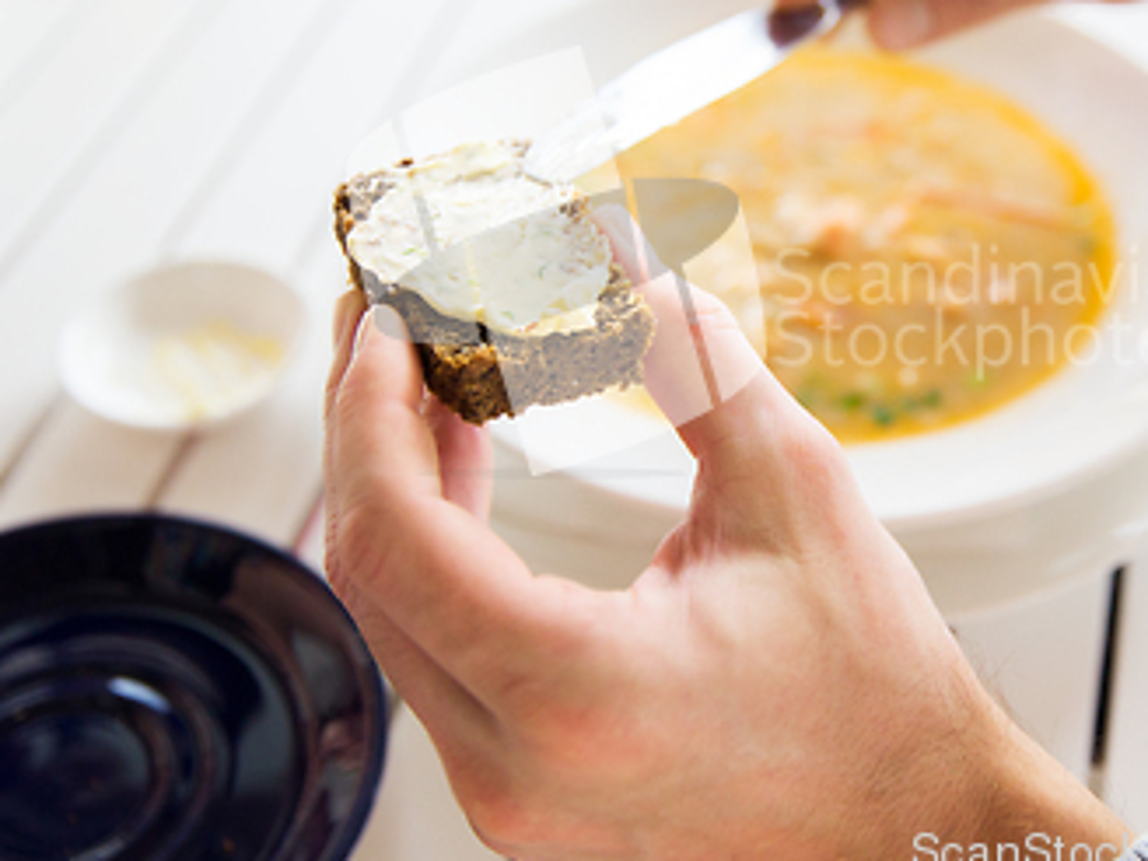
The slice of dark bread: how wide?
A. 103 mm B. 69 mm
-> B. 69 mm
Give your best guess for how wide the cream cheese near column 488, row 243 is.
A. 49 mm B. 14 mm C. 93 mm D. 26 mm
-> A. 49 mm
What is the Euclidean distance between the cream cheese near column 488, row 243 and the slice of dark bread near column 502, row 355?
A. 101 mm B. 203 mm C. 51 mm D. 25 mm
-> D. 25 mm
